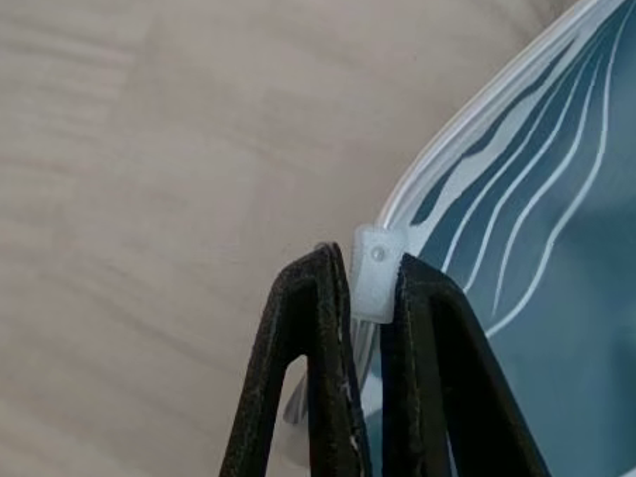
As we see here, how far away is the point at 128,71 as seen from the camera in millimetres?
278

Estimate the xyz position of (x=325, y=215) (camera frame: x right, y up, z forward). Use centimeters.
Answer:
(0.2, 0.6, 26.7)

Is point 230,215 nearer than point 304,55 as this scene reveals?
Yes

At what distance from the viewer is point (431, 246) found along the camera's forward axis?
0.138m

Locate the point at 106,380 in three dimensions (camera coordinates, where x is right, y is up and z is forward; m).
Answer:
(-0.055, -0.037, 0.233)

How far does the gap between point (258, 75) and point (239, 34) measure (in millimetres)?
16

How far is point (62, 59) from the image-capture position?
0.276 meters

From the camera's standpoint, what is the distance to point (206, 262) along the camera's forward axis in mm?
253

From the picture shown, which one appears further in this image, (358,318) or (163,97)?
(163,97)

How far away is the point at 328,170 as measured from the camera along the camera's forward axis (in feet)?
0.899

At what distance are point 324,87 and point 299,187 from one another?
37mm

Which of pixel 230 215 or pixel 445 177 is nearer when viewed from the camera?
pixel 445 177

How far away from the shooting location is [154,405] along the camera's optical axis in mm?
232

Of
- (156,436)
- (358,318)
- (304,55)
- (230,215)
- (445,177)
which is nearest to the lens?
(358,318)

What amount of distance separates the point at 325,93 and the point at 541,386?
16.6 cm

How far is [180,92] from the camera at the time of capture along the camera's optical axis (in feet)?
0.911

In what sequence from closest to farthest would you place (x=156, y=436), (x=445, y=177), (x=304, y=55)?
1. (x=445, y=177)
2. (x=156, y=436)
3. (x=304, y=55)

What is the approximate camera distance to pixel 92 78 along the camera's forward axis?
27.5 centimetres

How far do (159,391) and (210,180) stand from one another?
65mm

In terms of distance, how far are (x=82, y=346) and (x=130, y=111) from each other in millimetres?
75

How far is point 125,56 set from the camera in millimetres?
280

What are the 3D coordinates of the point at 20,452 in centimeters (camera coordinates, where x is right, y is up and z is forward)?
(-7.4, -5.3, 22.1)
